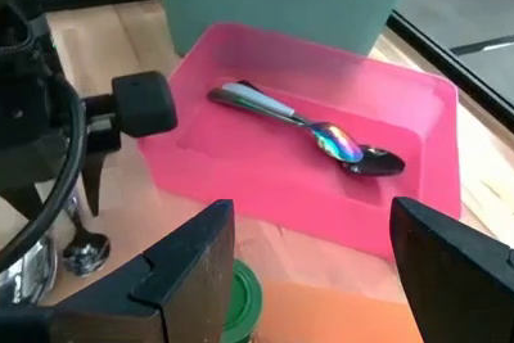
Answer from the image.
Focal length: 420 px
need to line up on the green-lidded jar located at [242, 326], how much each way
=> To line the gripper up with the green-lidded jar located at [242, 326], it should move 1.1 in to the left and 3.2 in down.
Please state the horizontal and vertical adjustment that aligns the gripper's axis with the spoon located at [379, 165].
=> To center the spoon located at [379, 165] on the tool axis, the gripper moves 3.1 in to the right and 3.7 in down.
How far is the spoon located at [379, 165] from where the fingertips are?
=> Distance from the claw tips to the spoon located at [379, 165] is estimated at 11.5 in.
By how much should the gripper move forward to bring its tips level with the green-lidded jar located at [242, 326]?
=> The approach depth from the fingertips to the green-lidded jar located at [242, 326] is about 1.9 in.
